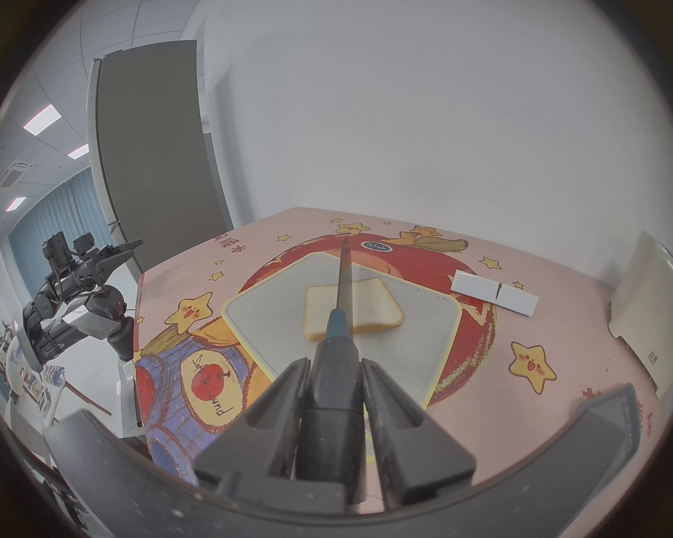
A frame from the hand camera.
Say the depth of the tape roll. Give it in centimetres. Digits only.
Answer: Tape roll not visible.
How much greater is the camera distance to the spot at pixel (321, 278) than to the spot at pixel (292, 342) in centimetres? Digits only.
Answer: 9
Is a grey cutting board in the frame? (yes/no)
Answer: Yes.
